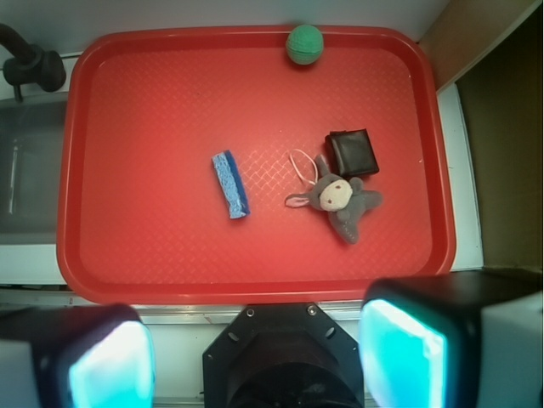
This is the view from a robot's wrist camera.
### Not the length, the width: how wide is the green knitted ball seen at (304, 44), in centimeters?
Roughly 4.0 cm.

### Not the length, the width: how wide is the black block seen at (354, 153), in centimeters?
Roughly 4.1 cm.

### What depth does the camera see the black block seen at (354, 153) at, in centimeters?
Somewhere near 27.4 cm.

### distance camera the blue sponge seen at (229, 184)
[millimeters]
Looks like 272 mm.

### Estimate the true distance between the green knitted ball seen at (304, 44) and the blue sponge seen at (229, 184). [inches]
roughly 6.6 in

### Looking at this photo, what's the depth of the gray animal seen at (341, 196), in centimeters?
Approximately 25.8 cm.

